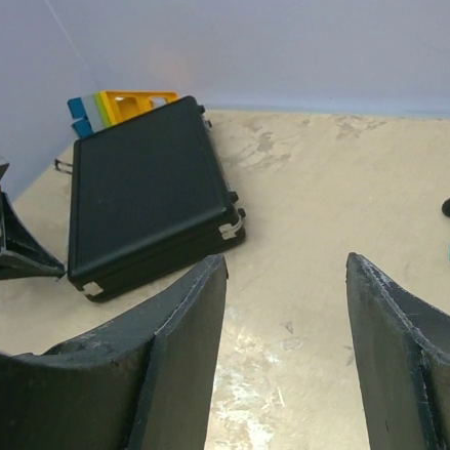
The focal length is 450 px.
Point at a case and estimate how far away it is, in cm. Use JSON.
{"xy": [156, 216], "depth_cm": 52.9}
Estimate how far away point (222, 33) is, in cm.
70.6
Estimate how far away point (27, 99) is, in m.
0.799
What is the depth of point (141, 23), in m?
0.758
